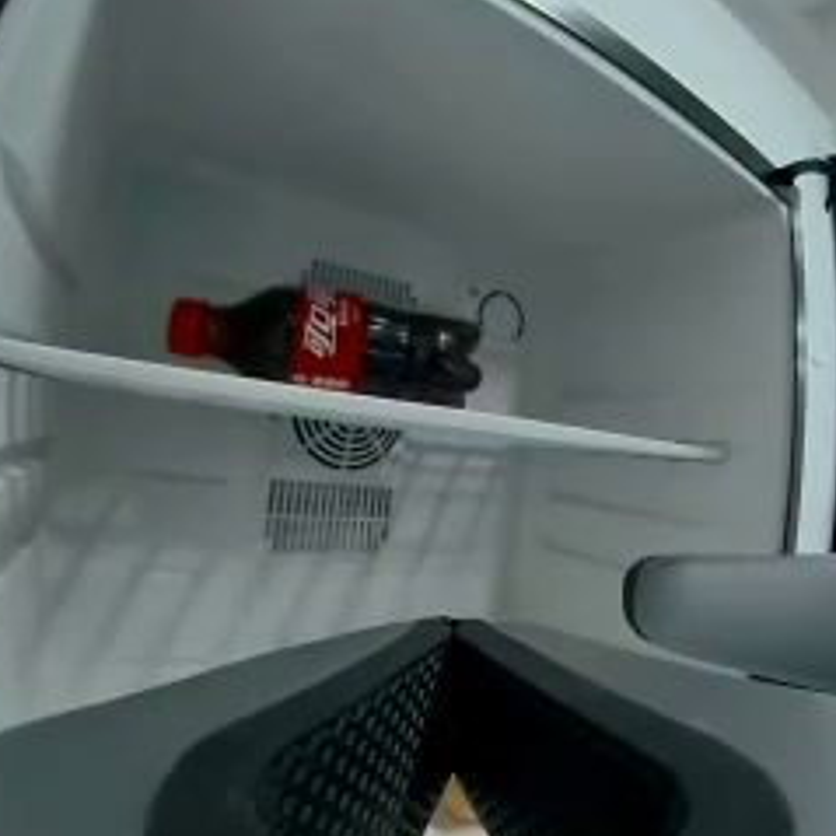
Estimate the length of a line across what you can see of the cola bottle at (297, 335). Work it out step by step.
Physical span ≈ 15.5 cm
Endpoints: (169, 318), (471, 358)
Span in the image = √((471 − 169)² + (358 − 318)²) = 305 px
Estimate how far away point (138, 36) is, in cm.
18.1
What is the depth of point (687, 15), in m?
1.287
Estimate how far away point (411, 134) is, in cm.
26.7
